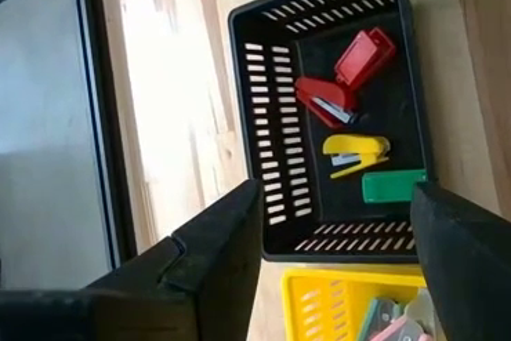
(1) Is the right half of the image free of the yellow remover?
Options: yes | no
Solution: no
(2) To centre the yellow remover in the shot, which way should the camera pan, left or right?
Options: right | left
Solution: right
